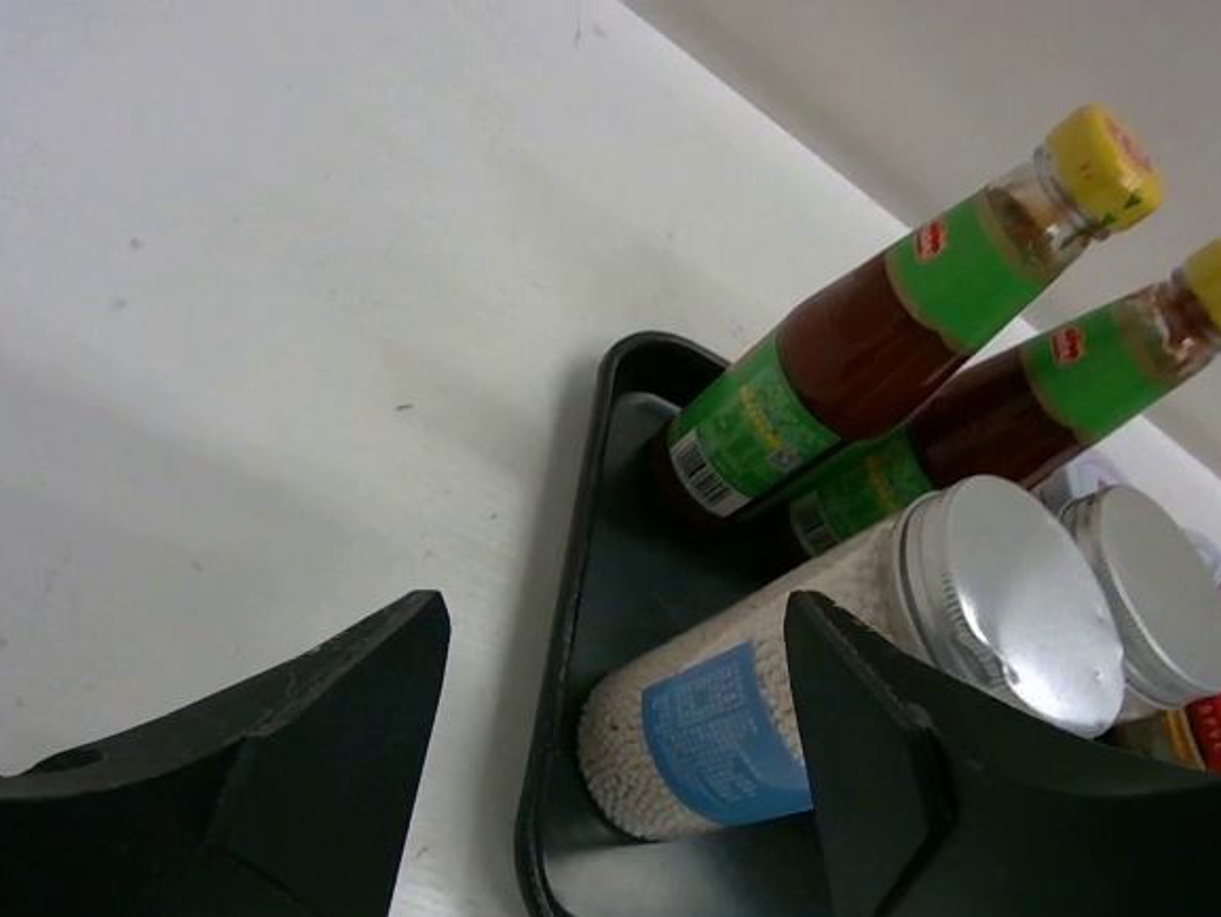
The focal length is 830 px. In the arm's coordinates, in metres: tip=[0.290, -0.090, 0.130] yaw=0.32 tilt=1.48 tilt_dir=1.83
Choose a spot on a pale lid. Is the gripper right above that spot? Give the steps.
Pale lid: at (1165, 596)
Going straight down, the gripper lands at: (388, 765)
Error right in the picture ≈ 0.141 m
Error up in the picture ≈ 0.027 m
Picture right, in the arm's axes = (cos(yaw), sin(yaw)) = (cos(0.32), sin(0.32)) = (0.949, 0.315)
Picture up, in the arm's axes = (-sin(yaw), cos(yaw)) = (-0.315, 0.949)
Move = error right × picture right + error up × picture up = 0.141 × (0.949, 0.315) + 0.027 × (-0.315, 0.949) = (0.125, 0.070) m
New position = tip + move = (0.290, -0.090) + (0.125, 0.070) = (0.415, -0.020) m
Distance to move = √(0.125² + 0.070²) = 0.143 m
Lined up (within 0.02 m)? 0.143 ≥ 0.02, so no
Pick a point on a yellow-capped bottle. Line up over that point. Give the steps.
Yellow-capped bottle: at (873, 343)
Going straight down, the gripper lands at: (388, 765)
Error right in the picture ≈ 0.089 m
Error up in the picture ≈ 0.113 m
Picture right, in the arm's axes = (cos(yaw), sin(yaw)) = (cos(0.32), sin(0.32)) = (0.949, 0.315)
Picture up, in the arm's axes = (-sin(yaw), cos(yaw)) = (-0.315, 0.949)
Move = error right × picture right + error up × picture up = 0.089 × (0.949, 0.315) + 0.113 × (-0.315, 0.949) = (0.049, 0.135) m
New position = tip + move = (0.290, -0.090) + (0.049, 0.135) = (0.339, 0.045) m
Distance to move = √(0.049² + 0.135²) = 0.144 m
Lined up already (within 0.02 m)? 0.144 ≥ 0.02, so no
